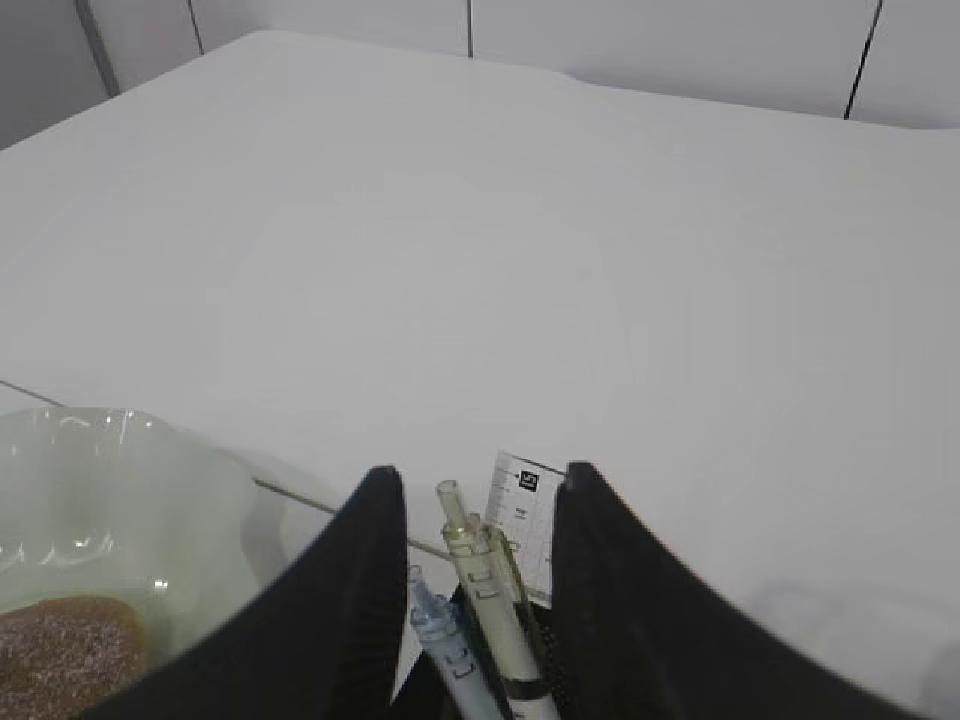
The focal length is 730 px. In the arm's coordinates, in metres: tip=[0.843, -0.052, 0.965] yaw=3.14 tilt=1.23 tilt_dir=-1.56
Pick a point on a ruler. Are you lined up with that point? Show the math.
Ruler: pixel (521, 498)
Spot straight below the gripper: (484, 707)
Offset right in the picture ≈ 0.011 m
Offset up in the picture ≈ 0.043 m
Picture right, in the arm's axes = (cos(yaw), sin(yaw)) = (cos(3.14), sin(3.14)) = (-1.000, 0.002)
Picture up, in the arm's axes = (-sin(yaw), cos(yaw)) = (-0.002, -1.000)
Move = offset right × picture right + offset up × picture up = 0.011 × (-1.000, 0.002) + 0.043 × (-0.002, -1.000) = (-0.011, -0.043) m
Target = tip + move = (0.843, -0.052) + (-0.011, -0.043) = (0.832, -0.095) m
Length of the move = √((-0.011)² + (-0.043)²) = 0.044 m
Lined up (within 0.02 m)? 0.044 ≥ 0.02, so no
